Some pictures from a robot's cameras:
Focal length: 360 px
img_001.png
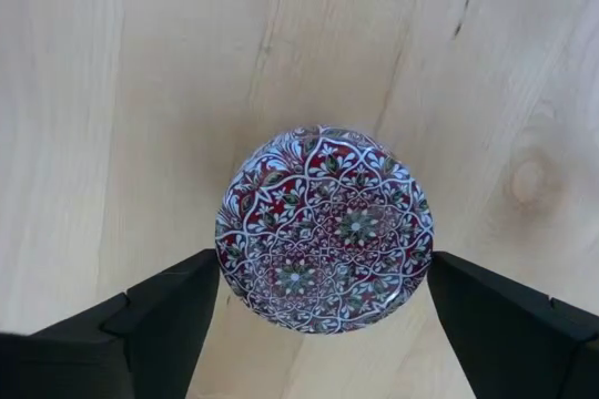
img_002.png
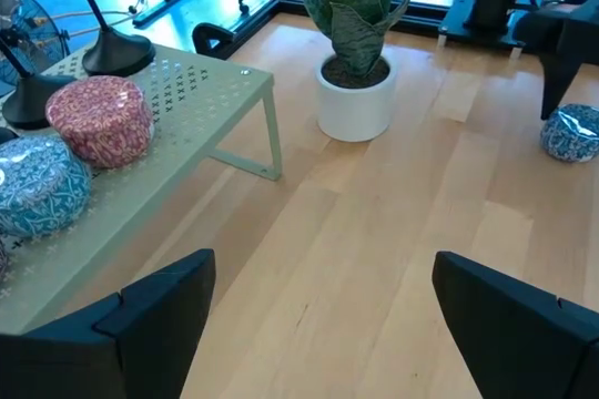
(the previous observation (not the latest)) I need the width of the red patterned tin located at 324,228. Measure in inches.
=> 2.4 inches
